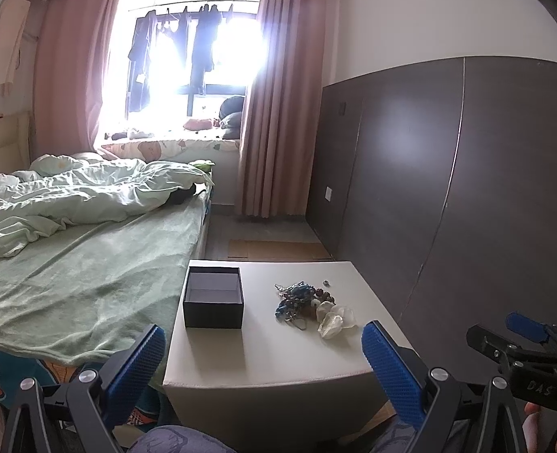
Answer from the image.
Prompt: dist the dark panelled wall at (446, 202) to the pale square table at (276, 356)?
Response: 74.6 cm

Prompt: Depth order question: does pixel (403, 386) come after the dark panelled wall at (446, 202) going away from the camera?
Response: no

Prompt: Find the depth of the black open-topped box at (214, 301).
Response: 39.7 cm

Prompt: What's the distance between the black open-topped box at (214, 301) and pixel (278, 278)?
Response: 21.9 cm

